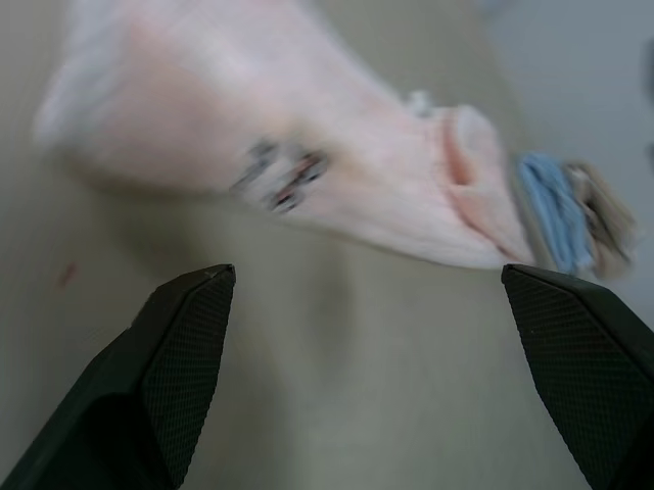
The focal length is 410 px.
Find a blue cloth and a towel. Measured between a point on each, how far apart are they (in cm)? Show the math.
Blue cloth: pixel (562, 218), depth ≈ 49.9 cm
Towel: pixel (611, 232), depth ≈ 52.0 cm
Gap across the image ≈ 7.9 cm
Depth gap = 52.0 - 49.9 = 2.1 cm
Straight-line distance = √(gap across the image² + depth gap²) = √(7.9² + 2.1²) = 8.2 cm
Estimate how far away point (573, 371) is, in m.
0.074
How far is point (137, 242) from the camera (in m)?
0.103
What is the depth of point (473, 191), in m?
0.281
